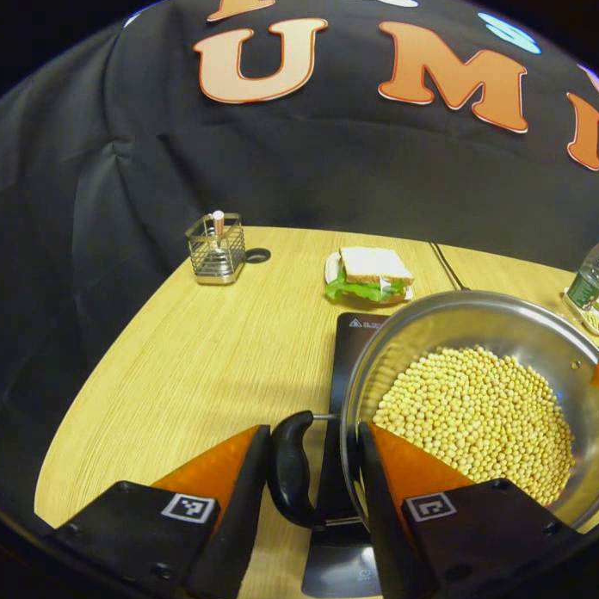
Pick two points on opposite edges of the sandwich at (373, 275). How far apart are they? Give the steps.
Real span: about 15.2 cm
Edge pixels: (325, 272), (413, 278)
Span in the image = sqrt((413 - 325)^2 + (278 - 272)^2) = 88 px
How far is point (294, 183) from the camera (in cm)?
58.0
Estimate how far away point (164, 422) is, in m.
0.26
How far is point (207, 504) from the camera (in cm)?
6.2
